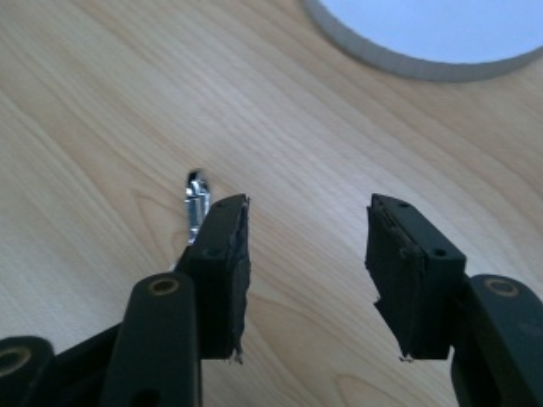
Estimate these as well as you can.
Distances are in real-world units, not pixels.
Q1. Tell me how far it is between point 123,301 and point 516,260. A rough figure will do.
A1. I'd say 19 centimeters.

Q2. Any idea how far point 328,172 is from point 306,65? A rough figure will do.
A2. Close to 6 centimeters.

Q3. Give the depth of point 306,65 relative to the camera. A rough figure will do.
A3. Close to 20 centimeters.

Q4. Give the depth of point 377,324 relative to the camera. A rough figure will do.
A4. 17 centimeters, roughly.

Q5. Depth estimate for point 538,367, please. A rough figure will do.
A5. About 5 centimeters.

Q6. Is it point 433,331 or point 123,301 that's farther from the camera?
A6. Point 123,301 is more distant.

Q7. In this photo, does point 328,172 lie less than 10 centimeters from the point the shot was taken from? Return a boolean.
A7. false

